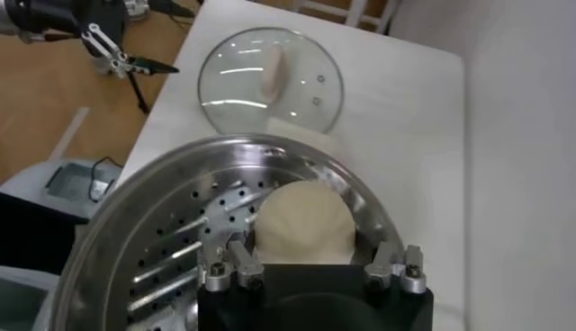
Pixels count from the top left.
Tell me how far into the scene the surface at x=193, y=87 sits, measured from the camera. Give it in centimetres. 57 centimetres
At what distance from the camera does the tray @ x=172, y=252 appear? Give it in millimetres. 319 millimetres
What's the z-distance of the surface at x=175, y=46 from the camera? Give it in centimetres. 158 centimetres
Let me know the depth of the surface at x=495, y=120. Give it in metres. 0.54 metres
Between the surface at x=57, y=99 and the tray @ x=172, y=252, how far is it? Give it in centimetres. 155 centimetres
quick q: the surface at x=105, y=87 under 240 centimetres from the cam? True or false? true
